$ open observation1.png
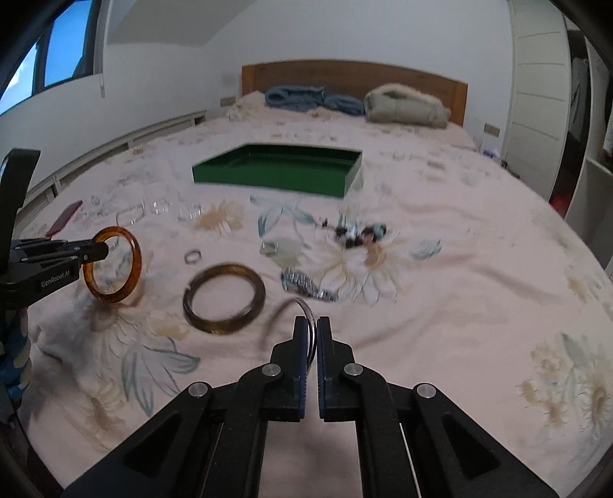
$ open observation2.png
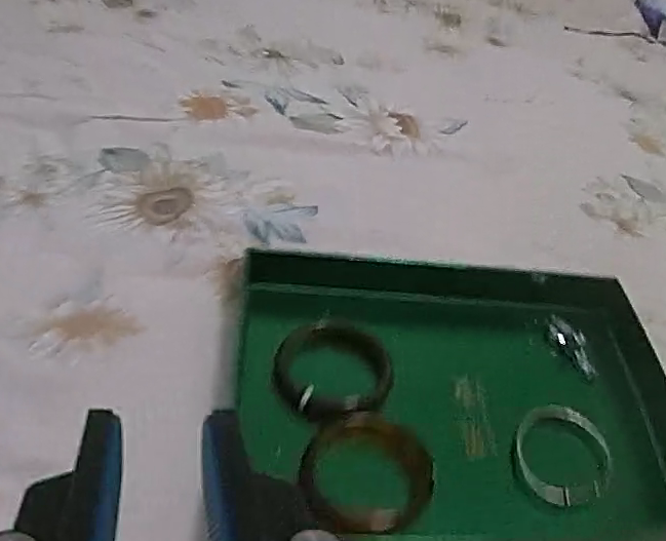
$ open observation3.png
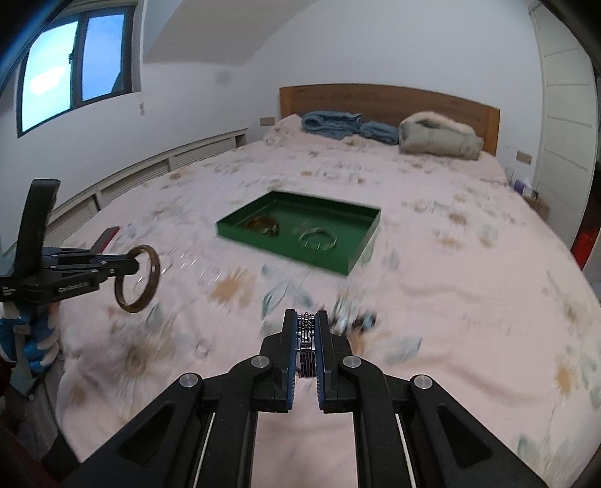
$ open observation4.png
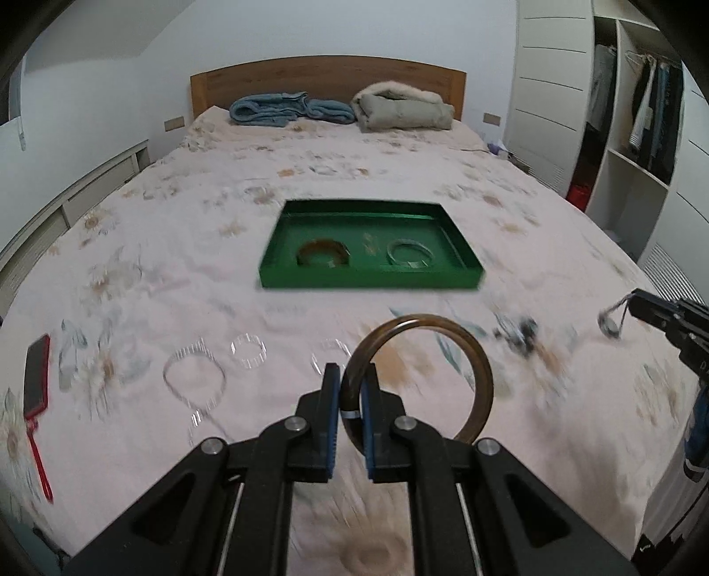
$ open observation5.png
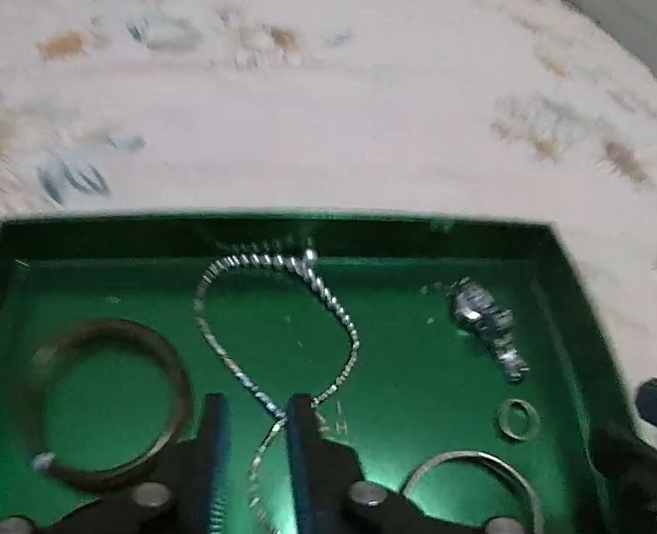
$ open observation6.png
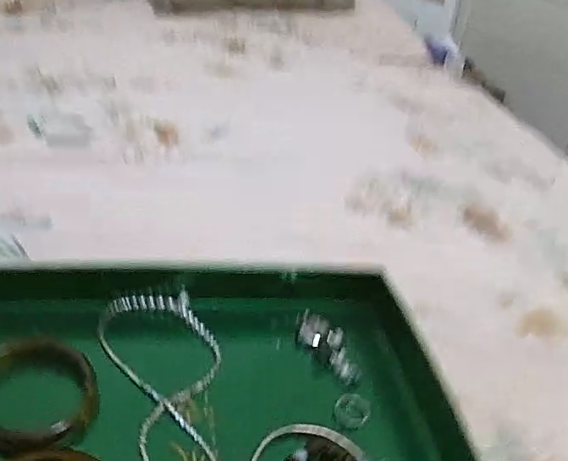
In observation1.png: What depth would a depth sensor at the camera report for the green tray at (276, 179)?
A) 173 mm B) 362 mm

B

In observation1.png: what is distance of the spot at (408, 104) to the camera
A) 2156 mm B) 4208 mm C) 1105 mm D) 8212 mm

C

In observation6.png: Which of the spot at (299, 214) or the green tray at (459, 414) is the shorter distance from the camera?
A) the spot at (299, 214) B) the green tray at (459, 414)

B

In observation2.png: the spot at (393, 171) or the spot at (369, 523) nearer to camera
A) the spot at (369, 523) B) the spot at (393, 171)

A

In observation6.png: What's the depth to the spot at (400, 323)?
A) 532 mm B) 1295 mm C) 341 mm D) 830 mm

C

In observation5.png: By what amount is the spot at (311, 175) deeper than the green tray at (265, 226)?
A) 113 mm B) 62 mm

B

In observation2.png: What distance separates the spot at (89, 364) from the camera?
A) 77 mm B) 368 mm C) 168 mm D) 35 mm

B

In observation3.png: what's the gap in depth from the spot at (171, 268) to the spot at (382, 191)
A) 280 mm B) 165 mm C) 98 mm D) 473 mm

A

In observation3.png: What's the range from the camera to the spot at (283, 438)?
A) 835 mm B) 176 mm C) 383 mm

B

